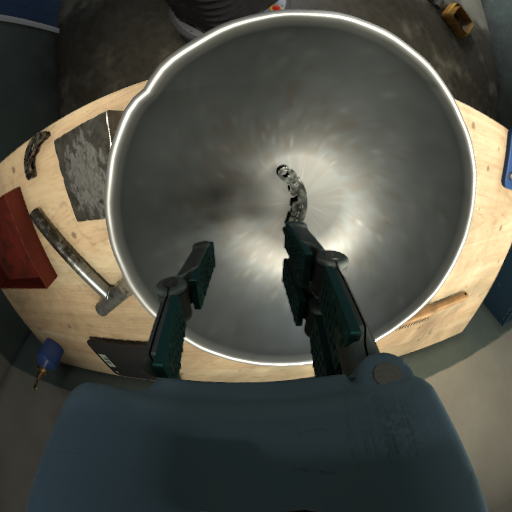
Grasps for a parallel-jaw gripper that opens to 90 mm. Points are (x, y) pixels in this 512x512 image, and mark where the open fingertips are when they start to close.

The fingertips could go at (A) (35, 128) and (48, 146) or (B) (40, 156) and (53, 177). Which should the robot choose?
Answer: A

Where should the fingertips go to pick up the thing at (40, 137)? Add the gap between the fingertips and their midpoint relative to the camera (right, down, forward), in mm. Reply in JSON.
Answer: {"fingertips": [[27, 141], [42, 158]], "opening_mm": 50, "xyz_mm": [-330, -159, 179]}

